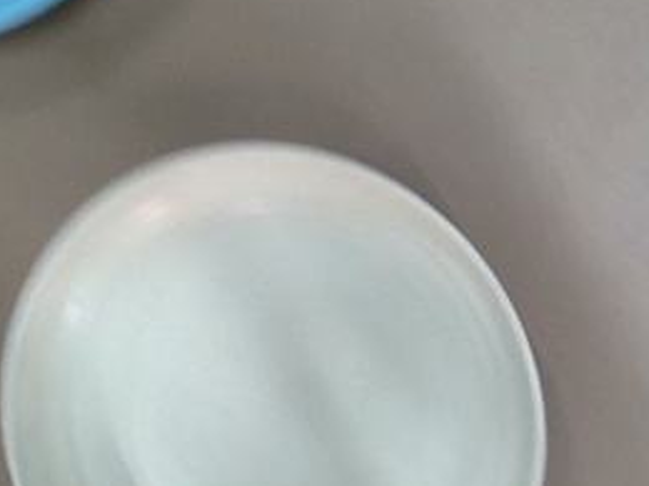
Estimate the camera's range to the surface at (x=76, y=429). 37.2 centimeters
Depth to the surface at (x=91, y=457), please. 37.3 centimeters
From this vantage point, how far off is the surface at (x=213, y=160)? 34.1 centimeters
Estimate the camera's range to the surface at (x=353, y=255). 34.5 centimeters
Judge whether the surface at (x=83, y=140) lies more than 20 centimeters away from the camera. (yes/no) Yes
what's the real distance the surface at (x=213, y=160) to the surface at (x=23, y=81) 9.0 centimeters
What's the range from the camera to the surface at (x=23, y=81)? 37.9 centimeters
